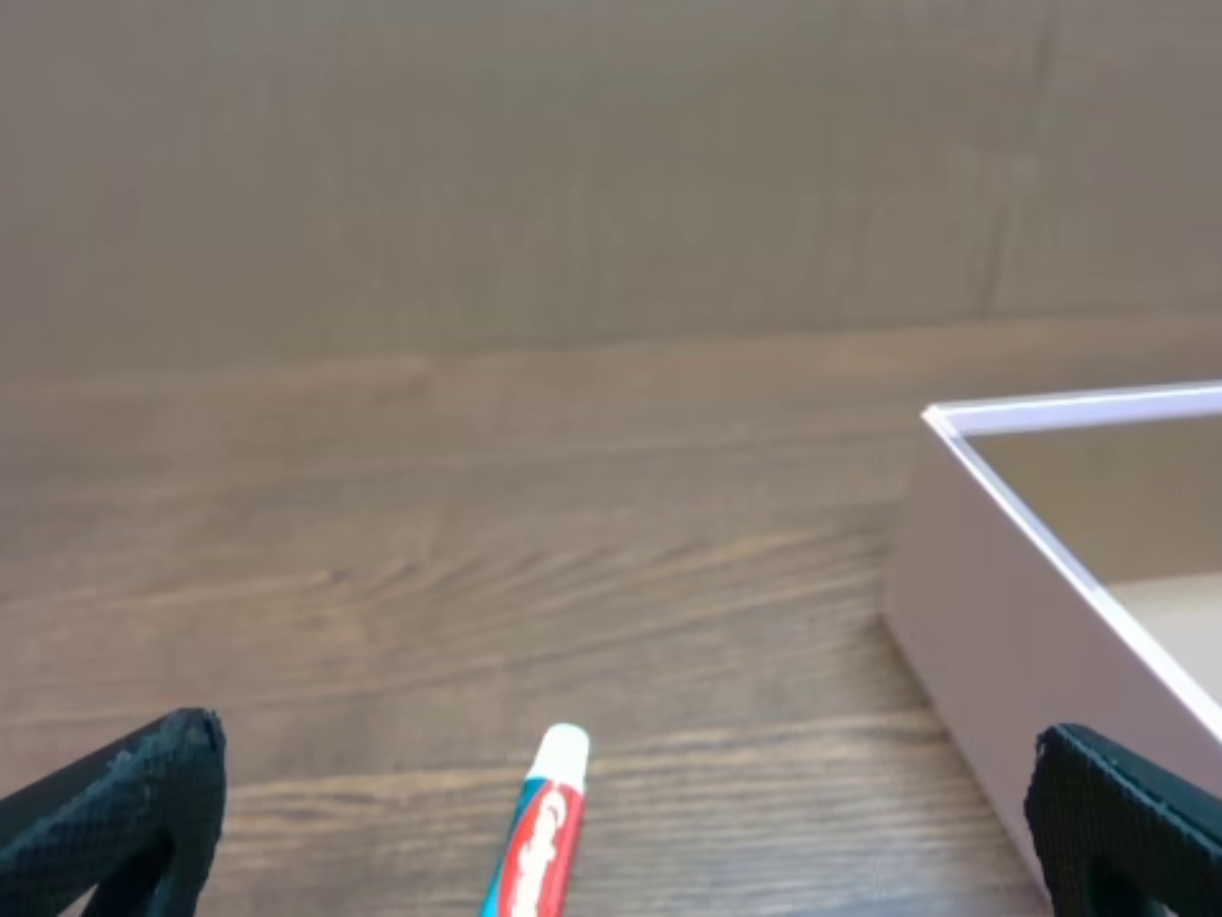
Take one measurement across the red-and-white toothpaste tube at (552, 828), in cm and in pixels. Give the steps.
Physical size ≈ 2.0 cm
Edge pixels: (515, 816), (575, 836)
Apparent size = √((575 − 515)² + (836 − 816)²) = 63 px
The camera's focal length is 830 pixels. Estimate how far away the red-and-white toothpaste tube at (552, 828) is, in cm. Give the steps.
Distance from the camera = focal length × physical size / apparent size = 830 × 2.0 / 63 = 26.3 cm
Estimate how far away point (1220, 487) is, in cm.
35.9
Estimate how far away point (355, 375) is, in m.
0.583
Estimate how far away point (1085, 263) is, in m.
0.639
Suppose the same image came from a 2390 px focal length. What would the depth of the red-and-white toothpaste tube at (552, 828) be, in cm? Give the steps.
Distance from the camera = focal length × physical size / apparent size = 2390 × 2.0 / 63 = 75.9 cm
